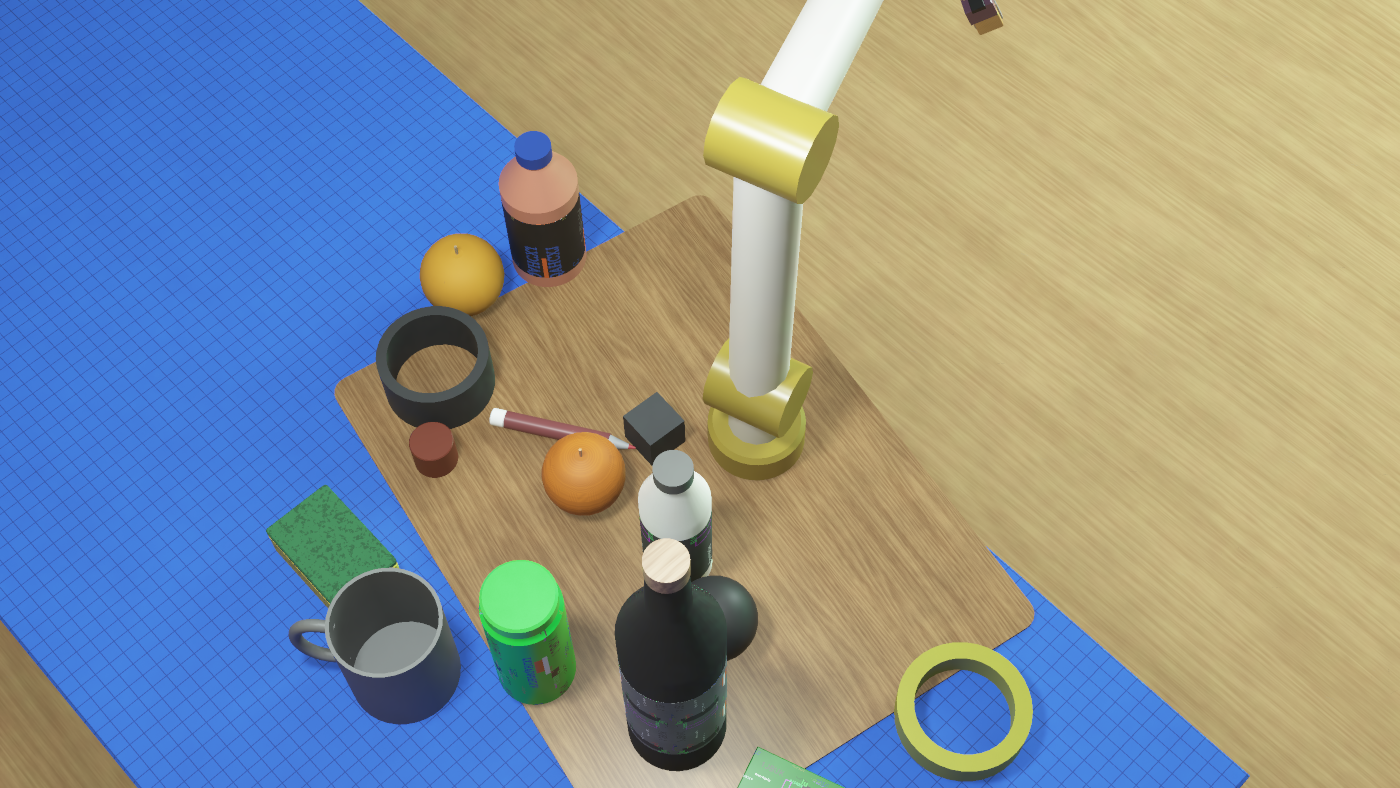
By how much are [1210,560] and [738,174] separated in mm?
1508

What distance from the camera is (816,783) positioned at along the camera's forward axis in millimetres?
1281

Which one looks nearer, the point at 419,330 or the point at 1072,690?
the point at 1072,690

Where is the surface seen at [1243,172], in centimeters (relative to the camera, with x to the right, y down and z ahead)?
(85.1, -34.7, 274.4)

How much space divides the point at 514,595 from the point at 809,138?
390 mm

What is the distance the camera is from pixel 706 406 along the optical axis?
4.860 feet

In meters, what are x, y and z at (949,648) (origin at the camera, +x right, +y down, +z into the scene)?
(0.192, 0.195, 1.345)

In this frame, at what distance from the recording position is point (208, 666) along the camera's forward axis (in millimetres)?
1374

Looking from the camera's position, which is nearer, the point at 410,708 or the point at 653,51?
the point at 410,708

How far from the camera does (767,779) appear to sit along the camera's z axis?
1.283 meters

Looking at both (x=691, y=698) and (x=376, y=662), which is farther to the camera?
(x=376, y=662)

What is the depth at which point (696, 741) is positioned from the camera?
1.274 m

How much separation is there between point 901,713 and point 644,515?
9.65 inches

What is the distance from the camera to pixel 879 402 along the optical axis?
8.353 ft

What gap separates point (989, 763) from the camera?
4.265 ft

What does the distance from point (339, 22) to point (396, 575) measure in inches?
25.42

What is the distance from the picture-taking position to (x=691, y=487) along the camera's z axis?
4.209 ft
